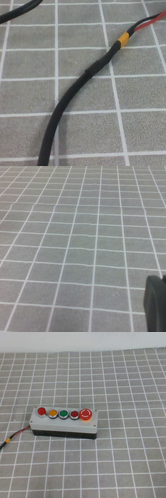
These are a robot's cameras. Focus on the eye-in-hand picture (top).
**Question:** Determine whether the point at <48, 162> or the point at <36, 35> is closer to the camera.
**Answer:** The point at <48, 162>

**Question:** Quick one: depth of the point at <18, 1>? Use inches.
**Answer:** 15.5 inches

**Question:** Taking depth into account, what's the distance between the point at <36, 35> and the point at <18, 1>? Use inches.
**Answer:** 2.6 inches

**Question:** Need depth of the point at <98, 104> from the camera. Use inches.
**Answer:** 11.2 inches

